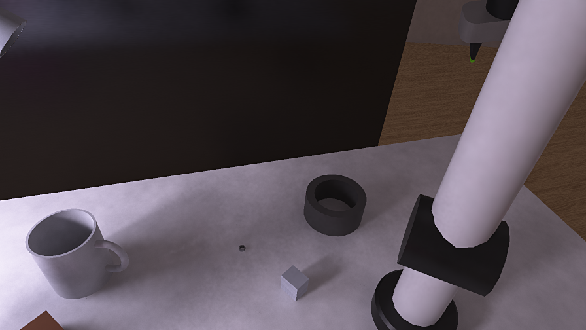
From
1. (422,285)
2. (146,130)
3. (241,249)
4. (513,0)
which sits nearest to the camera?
(422,285)

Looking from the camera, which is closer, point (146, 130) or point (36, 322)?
point (36, 322)

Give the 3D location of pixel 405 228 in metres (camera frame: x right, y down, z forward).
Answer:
(0.198, 0.112, 0.650)

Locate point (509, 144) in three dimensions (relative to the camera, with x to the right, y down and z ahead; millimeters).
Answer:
(178, -17, 304)

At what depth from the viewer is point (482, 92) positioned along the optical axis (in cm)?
31.4

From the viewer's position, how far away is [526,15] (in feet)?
0.876

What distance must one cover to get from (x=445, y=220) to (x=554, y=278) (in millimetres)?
363

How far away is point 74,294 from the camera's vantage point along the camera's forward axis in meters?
0.507

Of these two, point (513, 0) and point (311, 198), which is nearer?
point (513, 0)

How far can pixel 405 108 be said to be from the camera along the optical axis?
2721mm

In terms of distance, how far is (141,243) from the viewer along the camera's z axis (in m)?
0.591

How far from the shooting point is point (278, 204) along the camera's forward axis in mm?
674

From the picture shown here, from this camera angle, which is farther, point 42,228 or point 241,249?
point 241,249

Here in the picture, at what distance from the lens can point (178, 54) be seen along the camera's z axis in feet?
3.035

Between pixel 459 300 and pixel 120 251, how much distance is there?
49.2cm

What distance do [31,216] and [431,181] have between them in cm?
73.7

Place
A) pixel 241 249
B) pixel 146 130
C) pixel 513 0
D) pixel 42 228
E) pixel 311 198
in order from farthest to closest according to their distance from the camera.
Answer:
1. pixel 146 130
2. pixel 311 198
3. pixel 241 249
4. pixel 42 228
5. pixel 513 0

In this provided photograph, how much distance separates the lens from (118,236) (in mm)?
599

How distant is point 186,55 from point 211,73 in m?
0.079

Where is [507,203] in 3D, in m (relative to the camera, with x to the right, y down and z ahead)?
(0.200, 0.036, 0.343)

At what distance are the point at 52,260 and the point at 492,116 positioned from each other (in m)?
0.511

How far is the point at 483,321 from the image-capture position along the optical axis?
20.71 inches

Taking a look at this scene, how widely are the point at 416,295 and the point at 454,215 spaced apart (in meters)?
0.137
